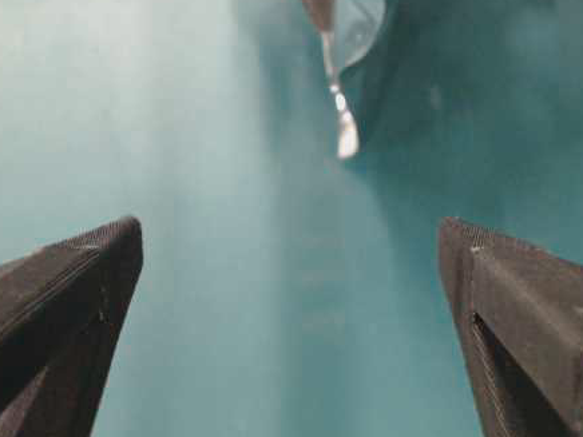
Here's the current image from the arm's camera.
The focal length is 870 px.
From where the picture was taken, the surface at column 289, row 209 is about 39.4 cm away.
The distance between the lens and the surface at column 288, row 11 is 42.4 cm.
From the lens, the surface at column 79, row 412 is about 12.7 cm away.
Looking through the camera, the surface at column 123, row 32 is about 42.5 cm away.
